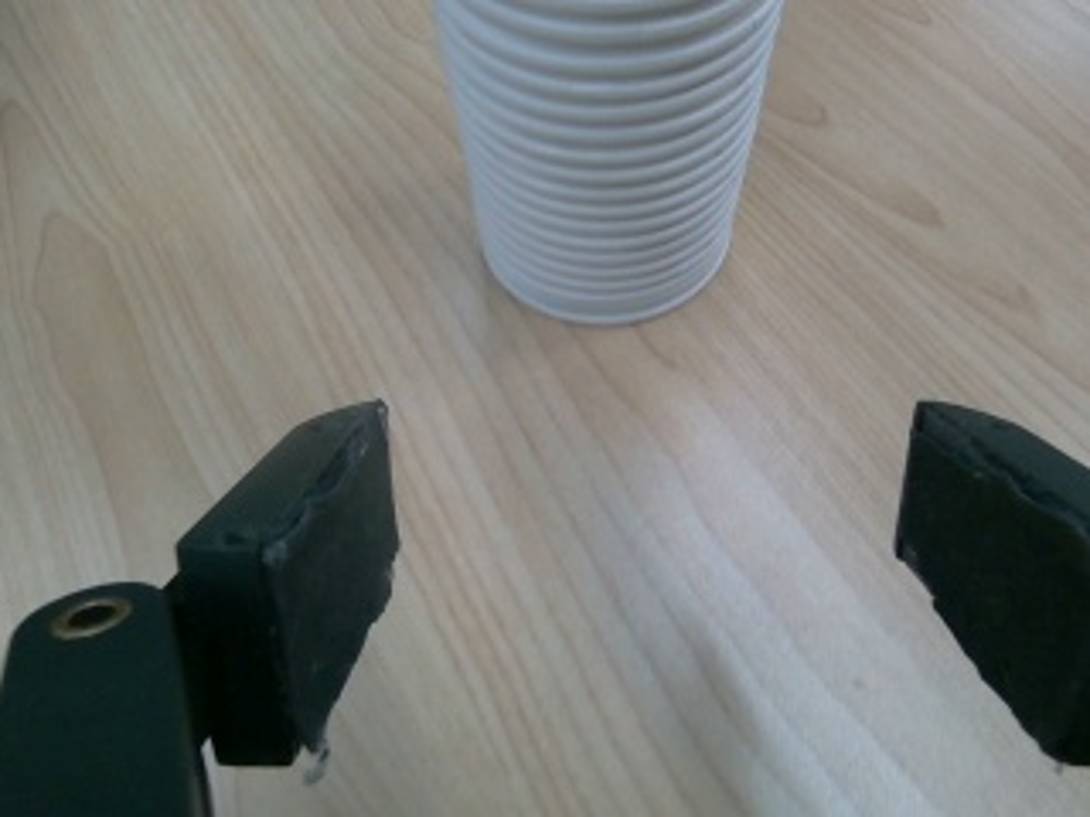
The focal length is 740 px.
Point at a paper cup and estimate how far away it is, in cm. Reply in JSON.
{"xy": [608, 90], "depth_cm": 13.6}
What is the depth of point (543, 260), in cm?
18.5
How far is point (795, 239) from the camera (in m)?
0.21
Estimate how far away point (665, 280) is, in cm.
19.2
